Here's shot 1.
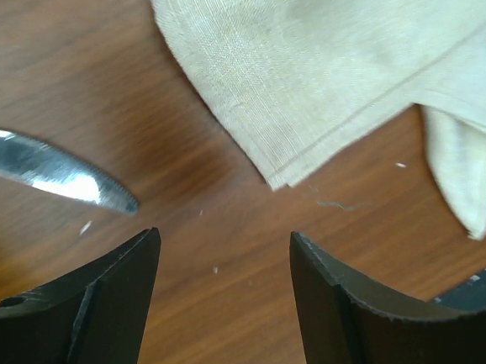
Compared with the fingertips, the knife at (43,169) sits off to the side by 9.4 cm left.
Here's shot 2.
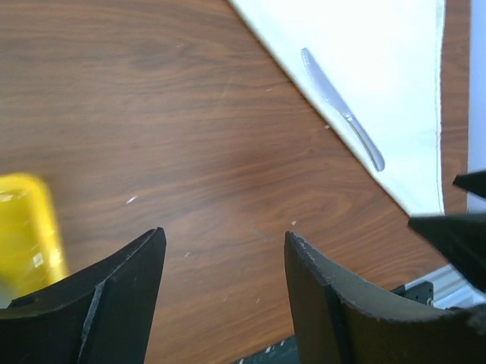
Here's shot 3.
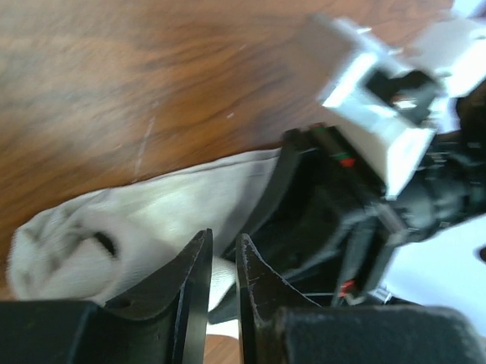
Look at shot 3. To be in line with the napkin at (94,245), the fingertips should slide 5.5 cm left.
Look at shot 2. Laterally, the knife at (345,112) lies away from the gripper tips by 15.7 cm right.
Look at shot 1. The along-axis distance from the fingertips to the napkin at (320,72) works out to 9.4 cm.
